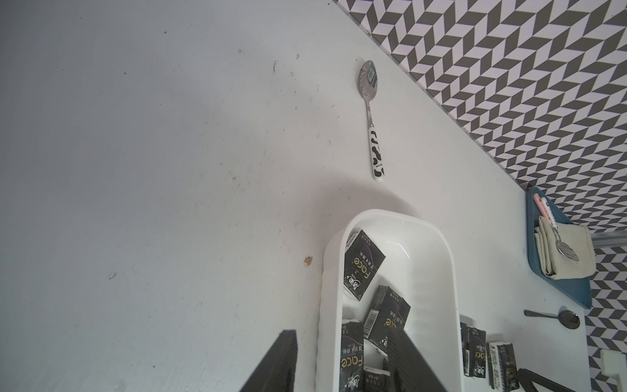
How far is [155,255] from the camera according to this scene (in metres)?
0.20

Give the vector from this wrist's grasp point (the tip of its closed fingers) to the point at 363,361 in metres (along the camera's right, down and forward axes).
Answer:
(0.043, 0.114, 0.149)

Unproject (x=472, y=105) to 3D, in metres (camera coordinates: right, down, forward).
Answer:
(0.318, -0.197, 0.472)

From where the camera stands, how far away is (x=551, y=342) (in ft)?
1.61

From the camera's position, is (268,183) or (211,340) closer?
(211,340)

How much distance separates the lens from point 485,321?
15.55 inches

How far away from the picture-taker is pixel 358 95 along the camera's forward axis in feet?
1.20

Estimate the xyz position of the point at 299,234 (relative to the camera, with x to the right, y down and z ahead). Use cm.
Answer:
(-2.9, 3.6, 26.3)

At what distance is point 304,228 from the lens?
0.878ft

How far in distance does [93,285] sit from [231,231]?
0.11m

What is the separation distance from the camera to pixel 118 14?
0.730ft

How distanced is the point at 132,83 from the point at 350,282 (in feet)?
0.98

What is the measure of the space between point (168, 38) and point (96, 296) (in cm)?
24.8

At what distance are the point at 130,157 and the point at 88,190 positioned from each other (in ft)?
0.13

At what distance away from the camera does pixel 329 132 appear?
1.046 feet

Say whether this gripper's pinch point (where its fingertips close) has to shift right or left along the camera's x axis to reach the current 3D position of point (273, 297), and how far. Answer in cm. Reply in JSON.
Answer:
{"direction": "left", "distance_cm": 5.5}

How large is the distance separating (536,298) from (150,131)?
76.4 centimetres

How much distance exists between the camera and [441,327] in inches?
10.80

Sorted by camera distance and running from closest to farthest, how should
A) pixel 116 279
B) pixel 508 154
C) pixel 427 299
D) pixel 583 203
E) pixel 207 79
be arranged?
pixel 116 279 < pixel 207 79 < pixel 427 299 < pixel 508 154 < pixel 583 203

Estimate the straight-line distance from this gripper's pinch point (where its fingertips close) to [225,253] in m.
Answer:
0.16

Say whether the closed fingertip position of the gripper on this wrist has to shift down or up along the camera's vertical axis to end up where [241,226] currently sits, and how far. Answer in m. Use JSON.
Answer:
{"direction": "up", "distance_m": 0.027}

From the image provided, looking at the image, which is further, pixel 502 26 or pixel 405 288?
pixel 502 26

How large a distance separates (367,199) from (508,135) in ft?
1.41

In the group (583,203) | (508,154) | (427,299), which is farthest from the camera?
(583,203)

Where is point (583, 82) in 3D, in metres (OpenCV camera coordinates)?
(0.458, -0.202, 0.388)

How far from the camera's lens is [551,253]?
53.2 cm

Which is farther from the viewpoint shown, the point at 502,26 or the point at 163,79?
the point at 502,26
